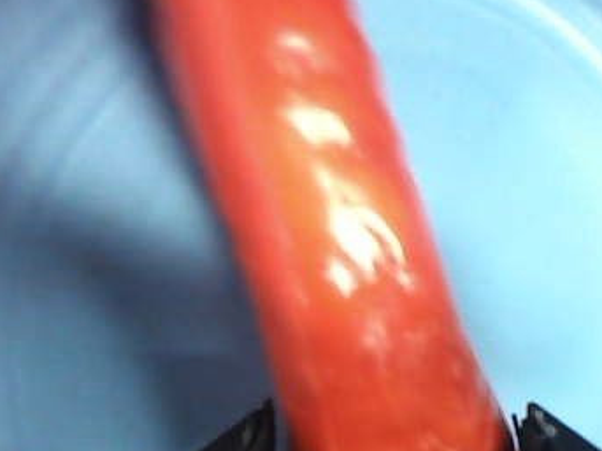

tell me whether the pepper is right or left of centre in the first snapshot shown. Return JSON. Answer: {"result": "right"}
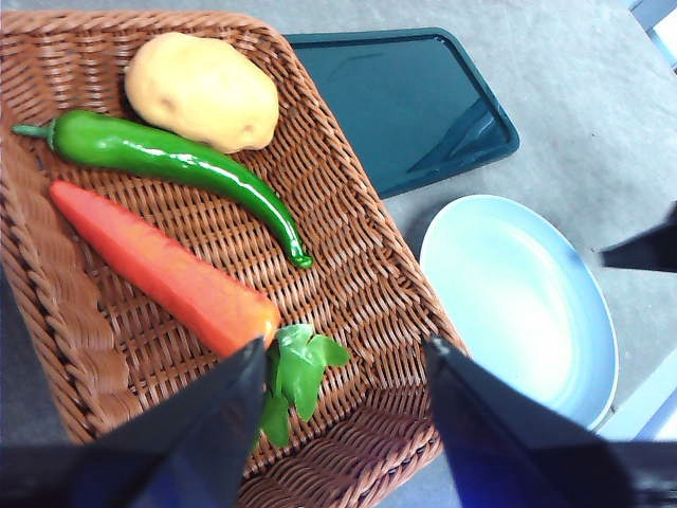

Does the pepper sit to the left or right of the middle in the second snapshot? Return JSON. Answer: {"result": "left"}
